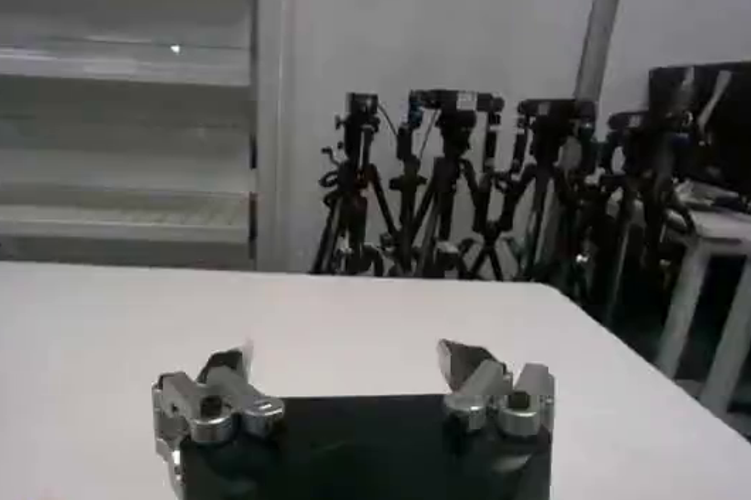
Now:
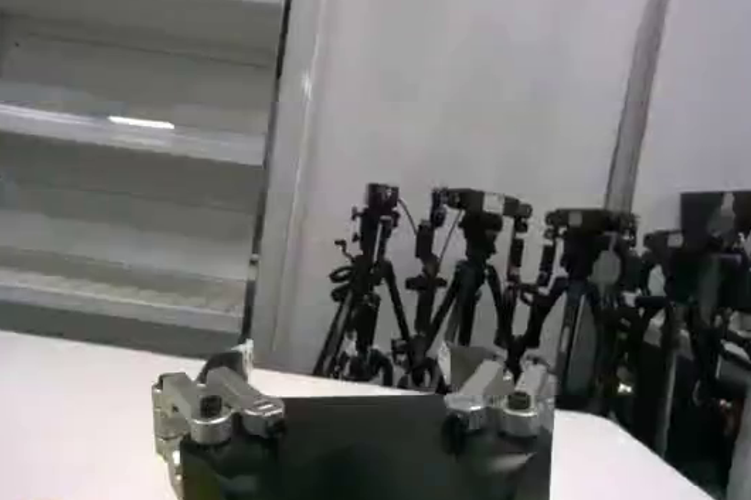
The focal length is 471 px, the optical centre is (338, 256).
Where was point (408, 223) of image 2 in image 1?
[388, 126]
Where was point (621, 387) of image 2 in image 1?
[578, 258]
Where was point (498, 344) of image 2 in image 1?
[475, 230]
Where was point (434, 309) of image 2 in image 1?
[416, 206]
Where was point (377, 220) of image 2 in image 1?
[359, 128]
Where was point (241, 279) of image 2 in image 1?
[243, 193]
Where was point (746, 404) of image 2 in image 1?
[683, 262]
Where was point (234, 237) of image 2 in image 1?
[230, 154]
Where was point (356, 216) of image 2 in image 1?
[339, 124]
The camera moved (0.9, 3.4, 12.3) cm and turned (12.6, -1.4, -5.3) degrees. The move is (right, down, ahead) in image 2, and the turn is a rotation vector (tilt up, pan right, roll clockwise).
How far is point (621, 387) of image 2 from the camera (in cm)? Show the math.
In image 1: (578, 258)
Lens distortion: small
With the camera's turn undone = (578, 258) rotated by (-12.6, 1.4, 5.3) degrees = (594, 388)
Parallax in x = 594 − 621 = -27 px
Pixels from centre = 594 − 338 = 256 px
Depth = (focal length × move right − pixels from centre × move ahead) / parallax = (471 × 0.9 − 256 × 12.3) / (-27) = (423.9 − 3148.8) / (-27) = -2724.9 / (-27) = 100.9 cm
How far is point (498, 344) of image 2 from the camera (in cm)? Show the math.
In image 1: (475, 230)
Lens distortion: small
With the camera's turn undone = (475, 230) rotated by (-12.6, 1.4, 5.3) degrees = (487, 348)
Parallax in x = 487 − 498 = -11 px
Pixels from centre = 487 − 338 = 149 px
Depth = (focal length × move right − pixels from centre × move ahead) / parallax = (471 × 0.9 − 149 × 12.3) / (-11) = (423.9 − 1832.7) / (-11) = -1408.8 / (-11) = 128.1 cm
